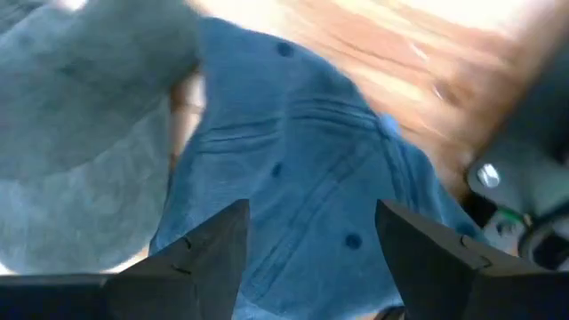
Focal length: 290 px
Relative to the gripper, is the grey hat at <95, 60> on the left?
Yep.

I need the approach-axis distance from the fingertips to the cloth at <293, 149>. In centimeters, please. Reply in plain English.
Measured along the approach axis, the fingertips are short of the cloth at <293, 149> by 7.4 cm.

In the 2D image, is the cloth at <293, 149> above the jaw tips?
Yep.

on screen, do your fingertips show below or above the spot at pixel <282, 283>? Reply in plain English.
In the shot, the fingertips are above the spot at pixel <282, 283>.

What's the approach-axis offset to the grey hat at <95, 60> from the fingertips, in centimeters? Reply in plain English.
The approach-axis offset between the TCP and the grey hat at <95, 60> is 10.0 cm.

